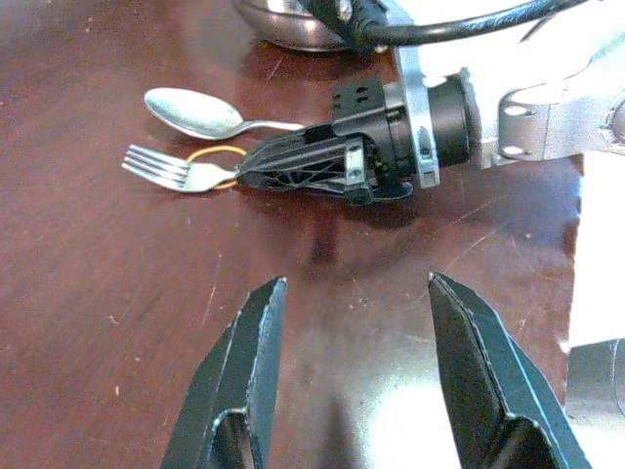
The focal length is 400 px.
the silver fork width, estimated	0.9 inches
estimated 3D distance, the spoon at x=202, y=116 to the silver fork at x=163, y=170	2.1 inches
distance from camera to the spoon	11.2 inches
